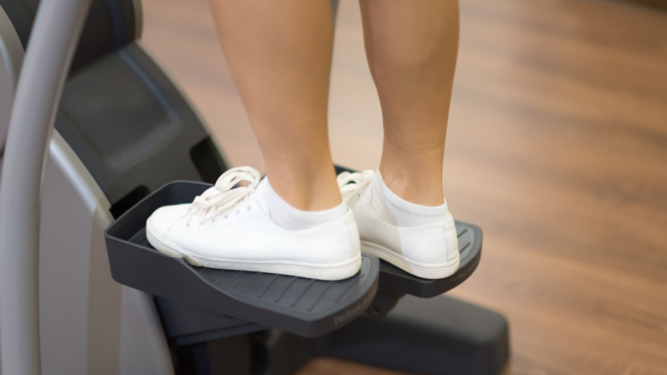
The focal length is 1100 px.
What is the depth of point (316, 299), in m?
1.21
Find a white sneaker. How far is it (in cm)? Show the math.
Pixel: (253, 234)
Opposite edges: (151, 216), (360, 255)
Size in the image = √((360 − 151)² + (255 − 216)²) = 213 px
Real size ≈ 24.3 cm
Depth = focal length × real size ÷ size in the image = 1100 × 24.3 ÷ 213 = 125.5 cm
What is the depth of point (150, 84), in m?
1.57
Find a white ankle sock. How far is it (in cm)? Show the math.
Pixel: (294, 213)
Opposite edges: (255, 193), (341, 216)
Size in the image = √((341 − 255)² + (216 − 193)²) = 89 px
Real size ≈ 9.8 cm
Depth = focal length × real size ÷ size in the image = 1100 × 9.8 ÷ 89 = 121.1 cm
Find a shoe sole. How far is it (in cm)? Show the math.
Pixel: (258, 264)
Opposite edges: (149, 241), (355, 273)
Size in the image = √((355 − 149)² + (273 − 241)²) = 208 px
Real size ≈ 23.7 cm
Depth = focal length × real size ÷ size in the image = 1100 × 23.7 ÷ 208 = 125.3 cm
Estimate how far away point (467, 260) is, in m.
1.32
